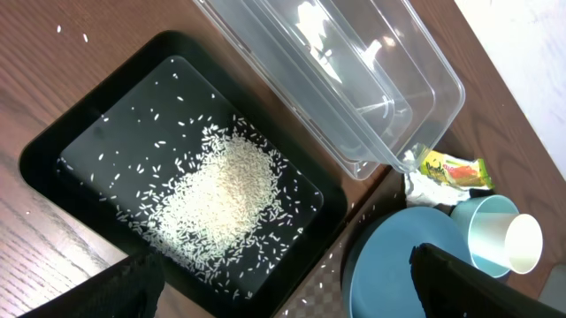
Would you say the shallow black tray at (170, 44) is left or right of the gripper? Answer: Left.
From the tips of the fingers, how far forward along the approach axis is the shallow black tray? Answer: 24.5 cm.
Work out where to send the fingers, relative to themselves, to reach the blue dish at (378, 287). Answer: 12.8 cm right / 25.7 cm down / 20.4 cm forward.
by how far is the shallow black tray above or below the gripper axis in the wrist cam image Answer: 4.9 cm up.
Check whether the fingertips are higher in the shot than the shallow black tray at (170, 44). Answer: No.
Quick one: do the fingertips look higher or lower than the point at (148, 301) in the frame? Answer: Higher.
